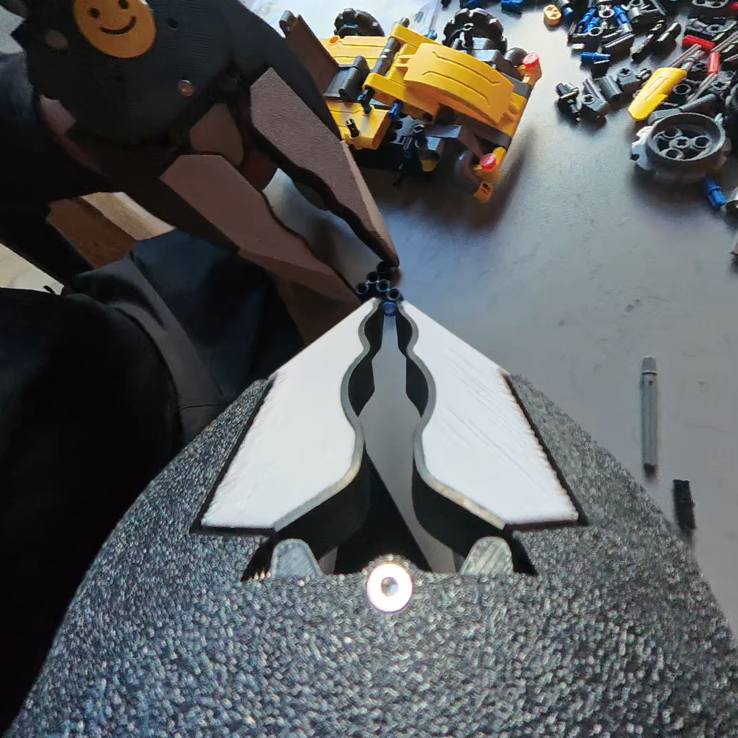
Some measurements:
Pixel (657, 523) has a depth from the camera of 6.3cm.
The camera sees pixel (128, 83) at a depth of 14.6cm.
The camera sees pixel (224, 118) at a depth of 17.2cm.
